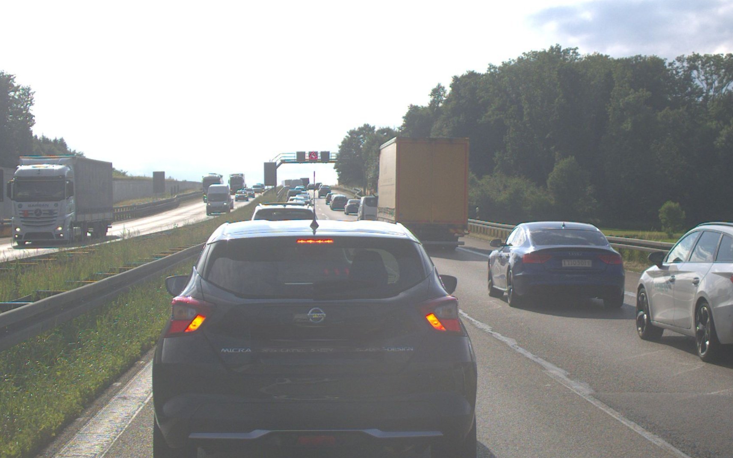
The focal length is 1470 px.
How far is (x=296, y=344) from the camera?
24.4ft

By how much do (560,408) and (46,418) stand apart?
4.02 meters

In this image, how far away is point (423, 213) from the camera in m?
51.0

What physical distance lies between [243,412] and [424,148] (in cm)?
4358

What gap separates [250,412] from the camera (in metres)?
7.37

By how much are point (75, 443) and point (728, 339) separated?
7.51 meters

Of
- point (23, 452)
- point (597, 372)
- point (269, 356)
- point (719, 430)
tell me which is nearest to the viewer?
point (269, 356)

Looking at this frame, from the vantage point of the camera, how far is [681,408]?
11629 millimetres

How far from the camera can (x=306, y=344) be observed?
293 inches

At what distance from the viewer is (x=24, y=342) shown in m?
11.6

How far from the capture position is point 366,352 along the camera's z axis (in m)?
7.52

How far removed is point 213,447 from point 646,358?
8941 millimetres

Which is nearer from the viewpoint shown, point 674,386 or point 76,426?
point 76,426

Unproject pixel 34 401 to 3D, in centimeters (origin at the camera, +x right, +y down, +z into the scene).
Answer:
(-219, 114, 968)

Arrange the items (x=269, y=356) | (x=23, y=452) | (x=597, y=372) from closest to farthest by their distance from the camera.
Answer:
1. (x=269, y=356)
2. (x=23, y=452)
3. (x=597, y=372)

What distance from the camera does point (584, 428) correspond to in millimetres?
10444

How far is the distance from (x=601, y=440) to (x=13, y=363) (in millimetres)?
4627

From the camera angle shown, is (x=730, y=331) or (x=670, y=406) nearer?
(x=670, y=406)

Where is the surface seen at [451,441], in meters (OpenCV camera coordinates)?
(0.43, 1.07, 7.45)

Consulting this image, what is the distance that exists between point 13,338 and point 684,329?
811cm

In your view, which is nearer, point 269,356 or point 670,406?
point 269,356

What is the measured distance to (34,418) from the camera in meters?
9.58

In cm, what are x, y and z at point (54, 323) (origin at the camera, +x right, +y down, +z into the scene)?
(-273, 83, 1283)
